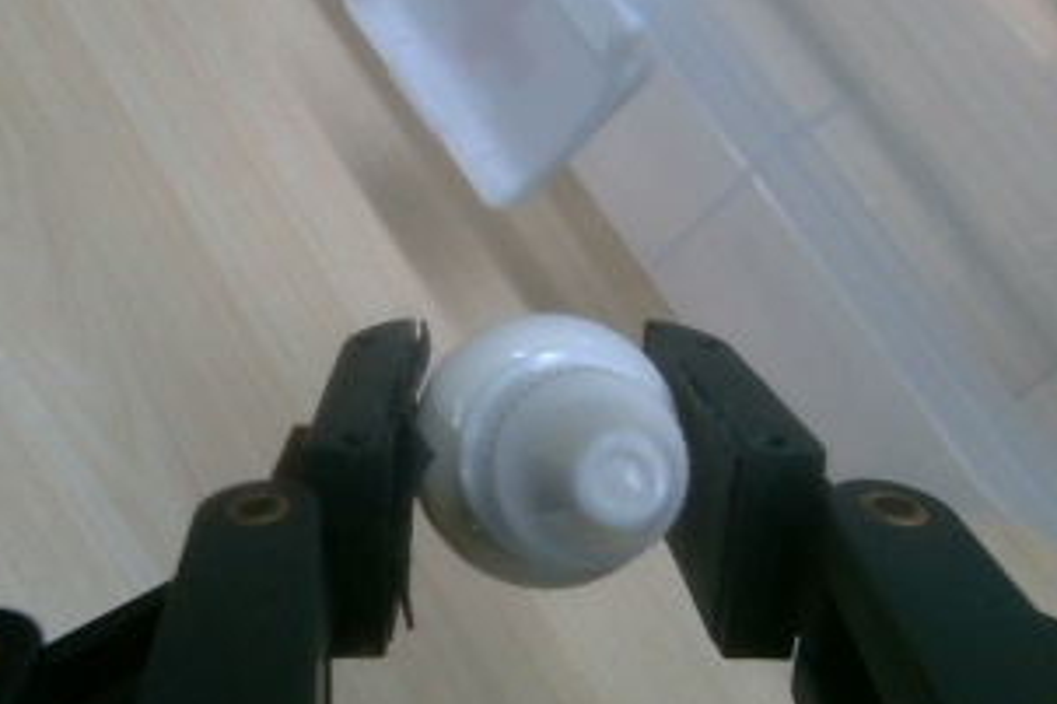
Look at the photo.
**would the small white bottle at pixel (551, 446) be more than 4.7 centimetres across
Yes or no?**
No

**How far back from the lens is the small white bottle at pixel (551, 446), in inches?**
2.8 inches

